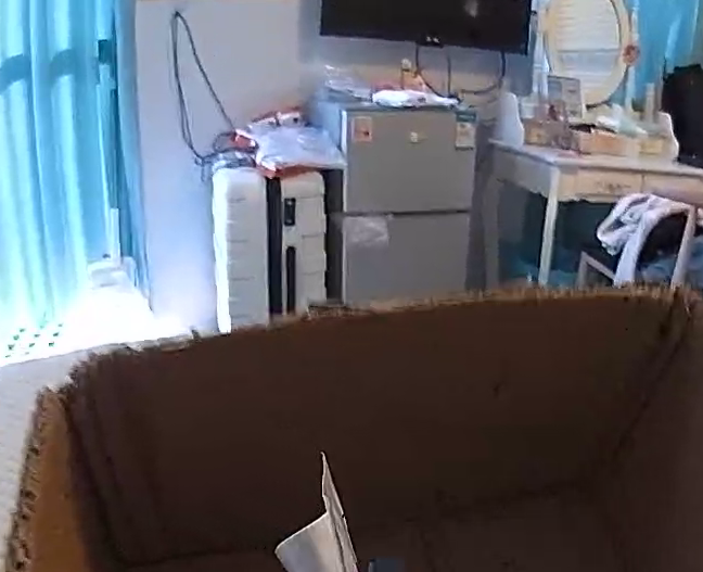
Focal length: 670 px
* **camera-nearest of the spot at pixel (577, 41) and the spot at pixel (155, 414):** spot at pixel (155, 414)
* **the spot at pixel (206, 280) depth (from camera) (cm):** 206
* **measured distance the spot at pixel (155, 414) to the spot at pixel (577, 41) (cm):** 222
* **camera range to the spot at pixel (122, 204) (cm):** 195
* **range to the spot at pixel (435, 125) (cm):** 176
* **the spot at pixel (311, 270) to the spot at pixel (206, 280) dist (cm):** 48
